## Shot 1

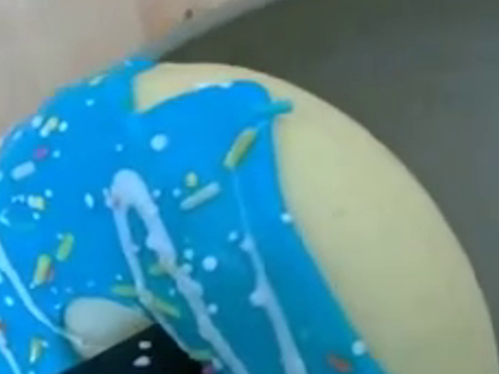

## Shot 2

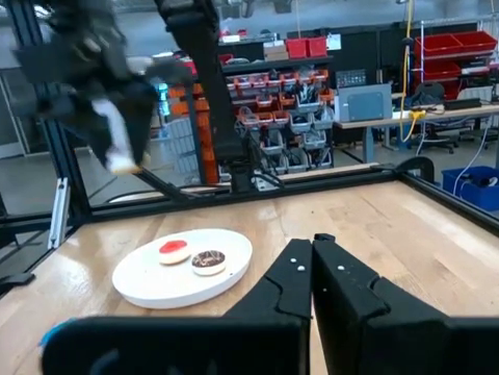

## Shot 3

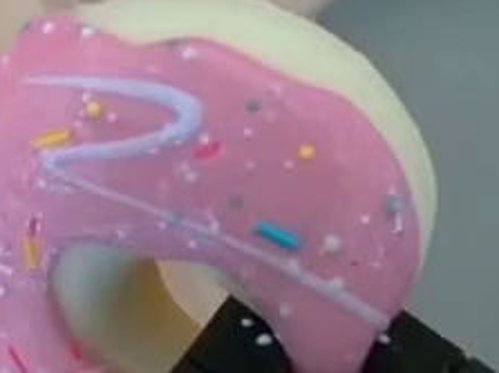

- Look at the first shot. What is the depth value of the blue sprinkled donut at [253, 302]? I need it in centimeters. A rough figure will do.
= 8
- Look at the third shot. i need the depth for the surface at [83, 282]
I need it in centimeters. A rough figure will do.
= 10
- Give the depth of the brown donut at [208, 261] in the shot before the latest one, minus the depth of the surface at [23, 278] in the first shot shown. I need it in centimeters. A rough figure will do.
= 38
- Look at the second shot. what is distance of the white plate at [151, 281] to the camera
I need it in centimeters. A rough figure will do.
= 47
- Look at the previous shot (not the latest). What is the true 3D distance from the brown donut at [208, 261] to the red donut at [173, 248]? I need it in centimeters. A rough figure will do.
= 7
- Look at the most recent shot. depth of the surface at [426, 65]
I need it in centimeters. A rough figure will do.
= 28
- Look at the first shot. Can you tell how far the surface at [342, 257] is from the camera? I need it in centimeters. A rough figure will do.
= 8
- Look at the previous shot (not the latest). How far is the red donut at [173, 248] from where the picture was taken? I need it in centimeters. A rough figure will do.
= 52
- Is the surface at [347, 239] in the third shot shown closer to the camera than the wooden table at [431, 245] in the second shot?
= yes
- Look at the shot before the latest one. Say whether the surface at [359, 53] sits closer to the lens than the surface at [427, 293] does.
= no
